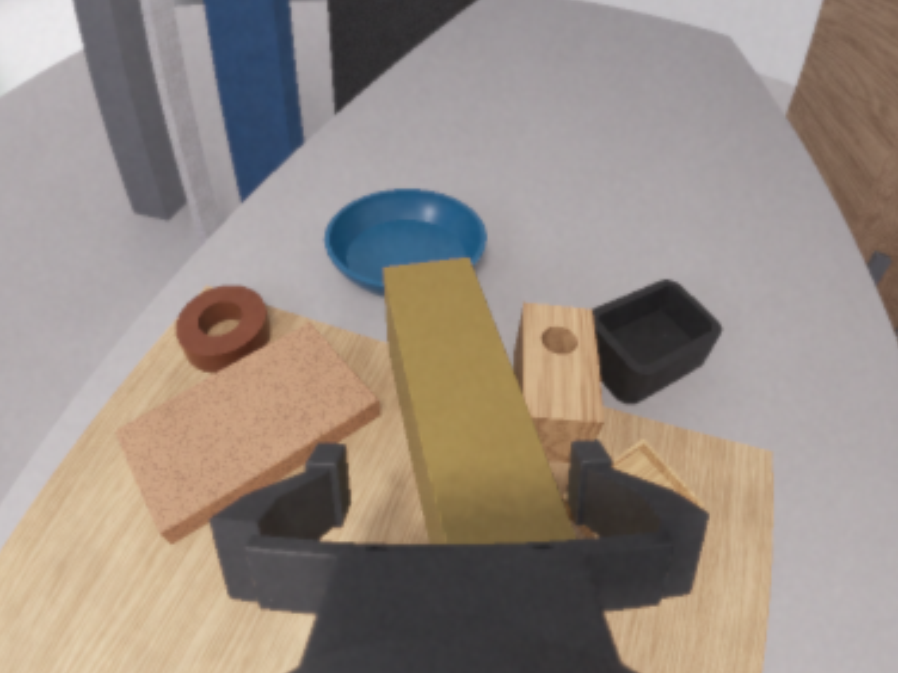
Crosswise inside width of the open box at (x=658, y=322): 48 millimeters
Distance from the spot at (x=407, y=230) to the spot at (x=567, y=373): 210 millimeters
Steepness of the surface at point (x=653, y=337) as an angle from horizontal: 0 deg
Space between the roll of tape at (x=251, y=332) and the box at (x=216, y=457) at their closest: 8 millimeters
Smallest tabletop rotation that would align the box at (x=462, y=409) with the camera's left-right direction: 77 deg
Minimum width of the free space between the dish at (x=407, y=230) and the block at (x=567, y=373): 61 millimeters
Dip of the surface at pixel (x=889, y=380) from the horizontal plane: 0 deg
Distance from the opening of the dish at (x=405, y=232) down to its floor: 22 millimeters
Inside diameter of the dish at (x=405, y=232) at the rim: 116 millimeters
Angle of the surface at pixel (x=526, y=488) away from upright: 90 deg
